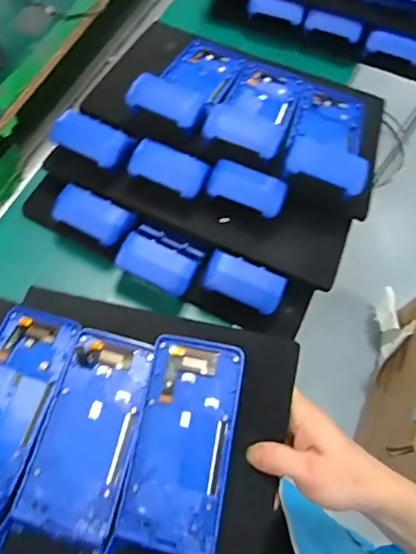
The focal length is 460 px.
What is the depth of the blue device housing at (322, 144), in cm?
54.0
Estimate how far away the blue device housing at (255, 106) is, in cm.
56.1
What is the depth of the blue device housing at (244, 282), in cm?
47.9
